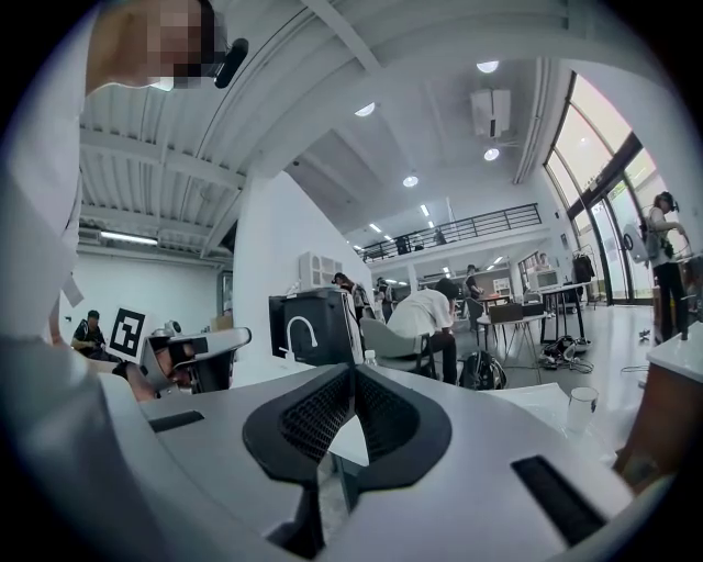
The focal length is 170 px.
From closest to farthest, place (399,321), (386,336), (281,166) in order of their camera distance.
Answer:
1. (386,336)
2. (399,321)
3. (281,166)

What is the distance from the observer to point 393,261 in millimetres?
6486

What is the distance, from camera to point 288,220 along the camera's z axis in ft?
9.463

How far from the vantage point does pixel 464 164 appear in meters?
4.684

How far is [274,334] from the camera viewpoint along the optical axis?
1.496 m

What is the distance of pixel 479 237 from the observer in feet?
15.734

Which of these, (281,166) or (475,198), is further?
(475,198)

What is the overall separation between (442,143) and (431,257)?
13.168ft

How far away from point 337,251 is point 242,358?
3193mm

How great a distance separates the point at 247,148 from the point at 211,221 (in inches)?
72.05

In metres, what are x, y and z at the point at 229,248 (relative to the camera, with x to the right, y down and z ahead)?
(-2.719, -0.759, 3.155)

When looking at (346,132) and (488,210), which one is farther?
(488,210)

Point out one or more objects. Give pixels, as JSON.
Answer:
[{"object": "cup", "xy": [581, 411]}]

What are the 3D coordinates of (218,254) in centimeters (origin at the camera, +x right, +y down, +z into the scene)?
(-339.9, -73.1, 352.5)

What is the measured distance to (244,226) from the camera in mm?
1361

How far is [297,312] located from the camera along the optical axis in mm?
1455

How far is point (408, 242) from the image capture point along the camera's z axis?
6540 mm

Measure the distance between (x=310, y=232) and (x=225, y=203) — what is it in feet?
5.582
